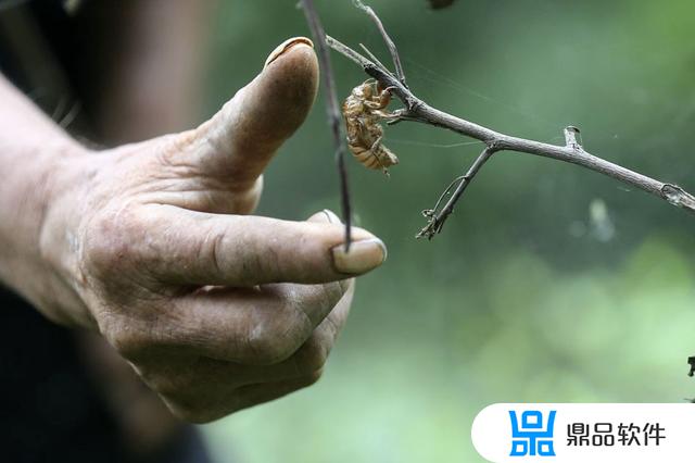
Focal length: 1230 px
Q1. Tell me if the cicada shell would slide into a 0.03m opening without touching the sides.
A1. yep

